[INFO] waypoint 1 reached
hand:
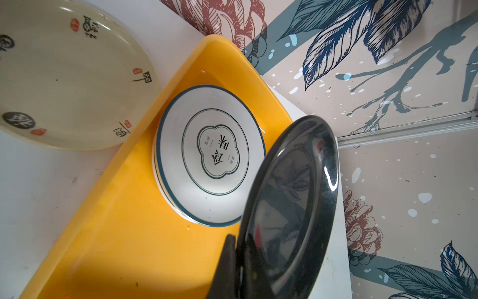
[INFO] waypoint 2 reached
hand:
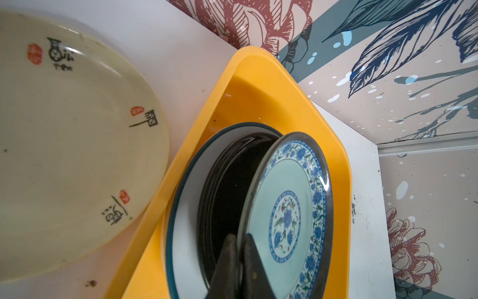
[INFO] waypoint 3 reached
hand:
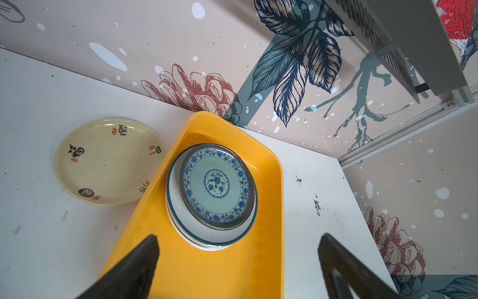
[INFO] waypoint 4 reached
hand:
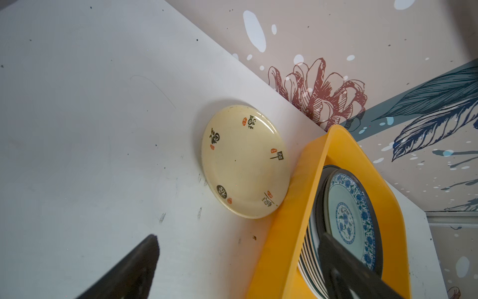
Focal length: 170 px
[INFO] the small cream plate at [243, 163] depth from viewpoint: 24.5 centimetres
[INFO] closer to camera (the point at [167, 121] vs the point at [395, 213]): the point at [167, 121]
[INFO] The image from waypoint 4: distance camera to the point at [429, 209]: 65.4 centimetres
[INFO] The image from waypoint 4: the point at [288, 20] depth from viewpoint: 26.0 centimetres
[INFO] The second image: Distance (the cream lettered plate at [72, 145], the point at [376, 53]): 40.4 centimetres
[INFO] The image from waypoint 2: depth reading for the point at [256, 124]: 16.3 centimetres
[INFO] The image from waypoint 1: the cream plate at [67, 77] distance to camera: 17.6 centimetres
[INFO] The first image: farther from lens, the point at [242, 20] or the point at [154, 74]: the point at [242, 20]
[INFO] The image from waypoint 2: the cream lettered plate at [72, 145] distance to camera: 12.4 centimetres
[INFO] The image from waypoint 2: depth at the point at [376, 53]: 27.5 centimetres
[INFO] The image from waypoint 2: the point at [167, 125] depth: 15.4 centimetres
